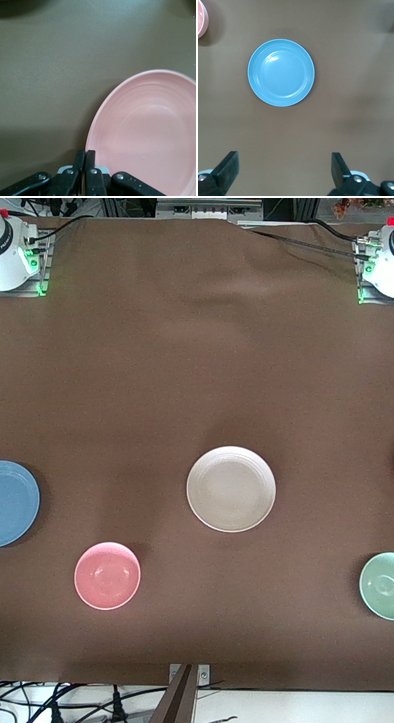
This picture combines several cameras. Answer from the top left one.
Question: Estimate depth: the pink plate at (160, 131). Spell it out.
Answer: Eight inches.

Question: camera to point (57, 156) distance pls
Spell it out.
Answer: Seven inches.

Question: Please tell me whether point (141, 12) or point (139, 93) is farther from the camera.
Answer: Point (141, 12).

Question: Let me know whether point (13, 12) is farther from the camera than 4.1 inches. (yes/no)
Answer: Yes.

